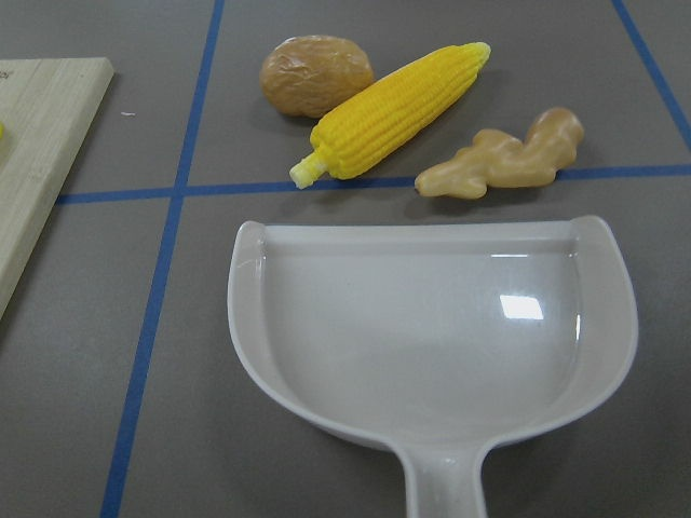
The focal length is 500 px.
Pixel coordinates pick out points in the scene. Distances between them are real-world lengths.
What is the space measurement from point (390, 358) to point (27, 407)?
223 mm

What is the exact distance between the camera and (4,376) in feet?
1.04

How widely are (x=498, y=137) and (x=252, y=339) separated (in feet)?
0.72

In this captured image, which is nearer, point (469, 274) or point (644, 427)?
point (644, 427)

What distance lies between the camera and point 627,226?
34.6cm

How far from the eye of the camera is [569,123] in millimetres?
362

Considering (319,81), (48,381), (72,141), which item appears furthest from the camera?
(72,141)

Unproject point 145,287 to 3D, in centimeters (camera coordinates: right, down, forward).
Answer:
(-13.8, 1.8, 34.5)

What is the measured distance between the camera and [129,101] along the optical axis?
451 mm

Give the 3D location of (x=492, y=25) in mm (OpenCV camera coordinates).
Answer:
(139, -225, 476)

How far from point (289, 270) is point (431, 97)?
0.555 ft

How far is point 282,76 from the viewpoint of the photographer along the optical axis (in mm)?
393

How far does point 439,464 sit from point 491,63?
0.36 metres

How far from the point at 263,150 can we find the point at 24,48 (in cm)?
30.7

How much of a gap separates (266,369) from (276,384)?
1.1 centimetres

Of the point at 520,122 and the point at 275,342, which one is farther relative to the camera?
the point at 520,122

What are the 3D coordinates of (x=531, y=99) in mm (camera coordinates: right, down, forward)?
(155, -135, 419)

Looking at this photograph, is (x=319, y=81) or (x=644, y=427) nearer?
(x=644, y=427)

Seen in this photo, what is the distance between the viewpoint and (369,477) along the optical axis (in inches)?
10.65

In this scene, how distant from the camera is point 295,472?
275 mm

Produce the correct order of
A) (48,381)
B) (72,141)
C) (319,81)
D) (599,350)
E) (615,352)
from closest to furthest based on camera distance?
(615,352)
(599,350)
(48,381)
(319,81)
(72,141)

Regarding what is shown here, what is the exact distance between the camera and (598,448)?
271 millimetres

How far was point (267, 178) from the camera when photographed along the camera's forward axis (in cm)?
39.1
